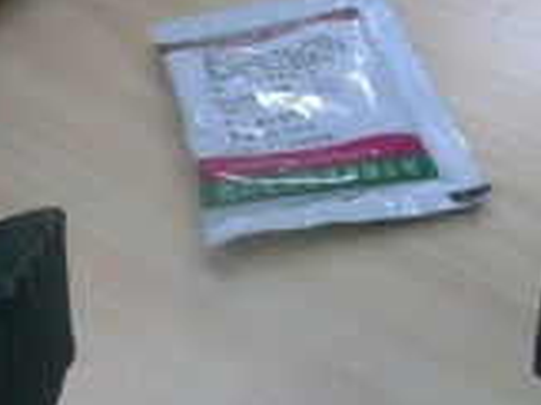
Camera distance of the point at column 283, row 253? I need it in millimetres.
It's about 166mm away.
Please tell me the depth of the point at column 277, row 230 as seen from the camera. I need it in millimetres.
It's about 170mm away.
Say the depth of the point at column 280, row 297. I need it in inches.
6.3in from the camera.
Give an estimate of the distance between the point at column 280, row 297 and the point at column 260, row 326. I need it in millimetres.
My estimate is 9mm.
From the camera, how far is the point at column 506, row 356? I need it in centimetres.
15.1cm, roughly.
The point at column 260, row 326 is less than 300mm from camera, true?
Yep
